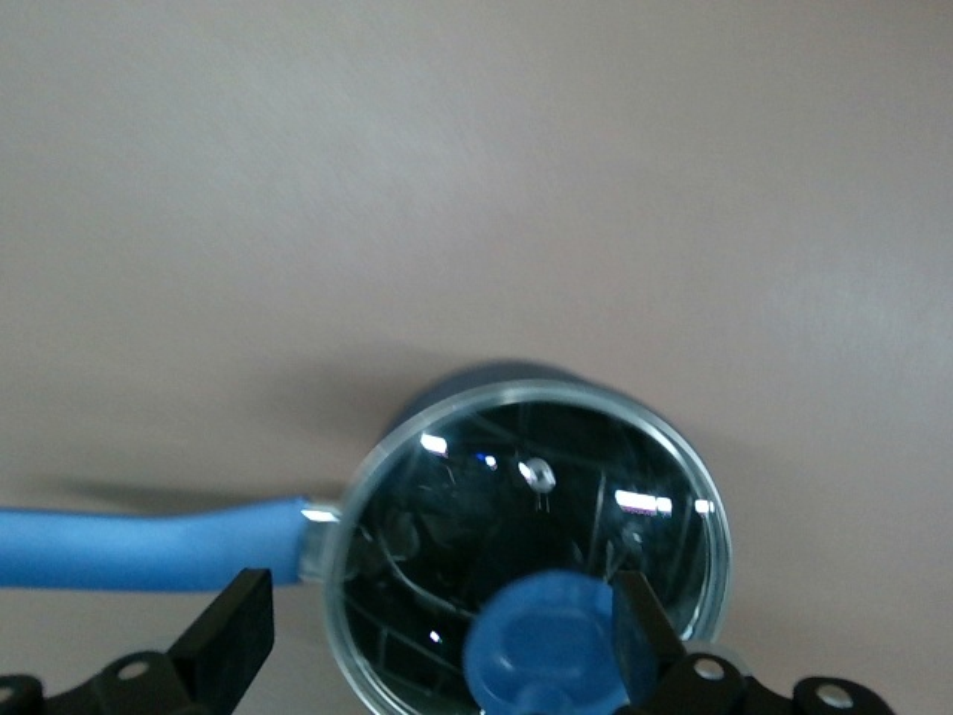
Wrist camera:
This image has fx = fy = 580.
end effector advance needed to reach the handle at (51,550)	0.057 meters
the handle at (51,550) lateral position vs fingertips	Left by 0.157 meters
